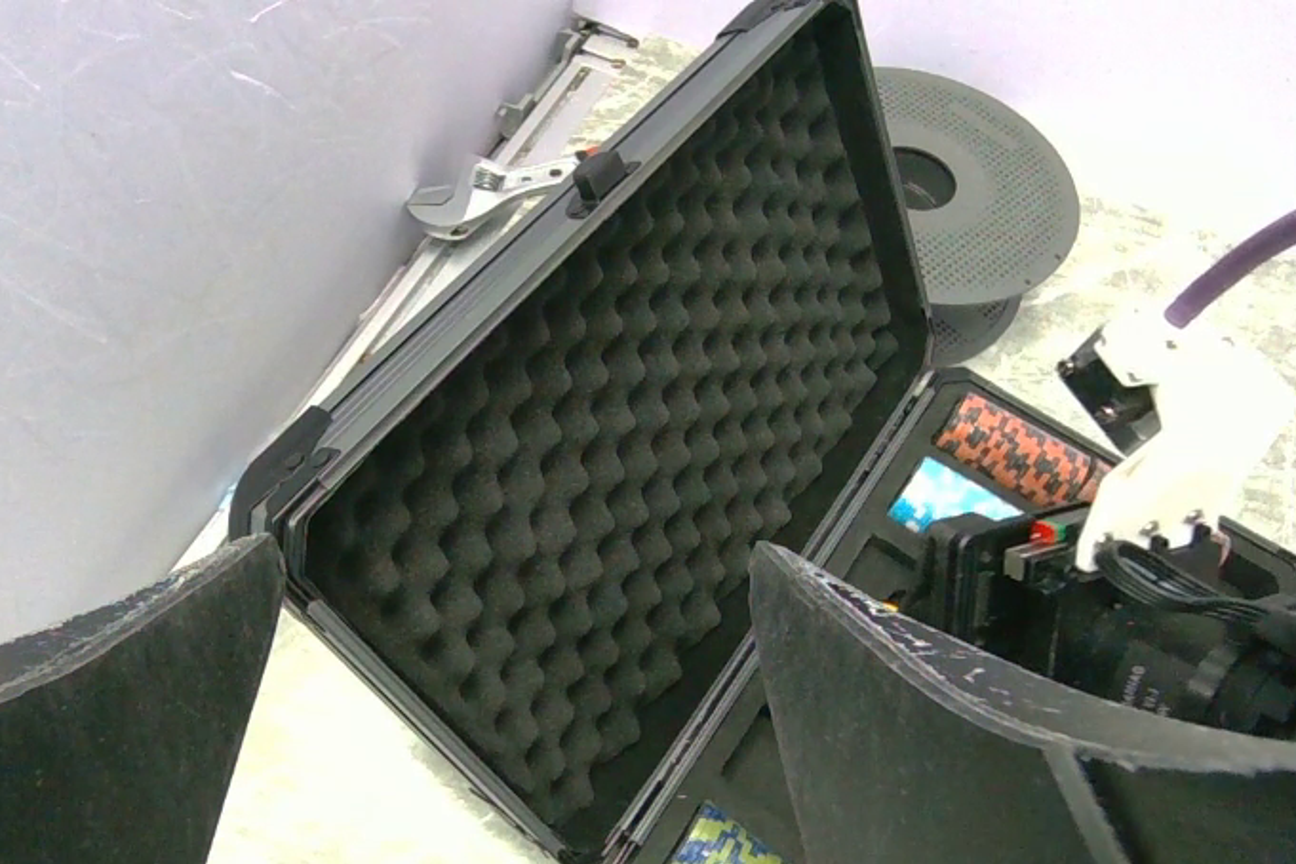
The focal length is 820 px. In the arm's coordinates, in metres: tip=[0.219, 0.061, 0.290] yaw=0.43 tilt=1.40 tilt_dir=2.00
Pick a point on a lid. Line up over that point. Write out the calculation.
Lid: pixel (528, 493)
Spot straight below the gripper: (503, 746)
Gap right in the picture ≈ 0.005 m
Gap up in the picture ≈ 0.081 m
Picture right, in the arm's axes = (cos(yaw), sin(yaw)) = (cos(0.43), sin(0.43)) = (0.909, 0.417)
Picture up, in the arm's axes = (-sin(yaw), cos(yaw)) = (-0.417, 0.909)
Move = gap right * picture right + gap up * picture up = 0.005 * (0.909, 0.417) + 0.081 * (-0.417, 0.909) = (-0.029, 0.076) m
New position = tip + move = (0.219, 0.061) + (-0.029, 0.076) = (0.190, 0.137) m
Length of the move = sqrt((-0.029)^2 + 0.076^2) = 0.081 m
Lined up to begin with (within 0.02 m)? 0.081 >= 0.02, so no
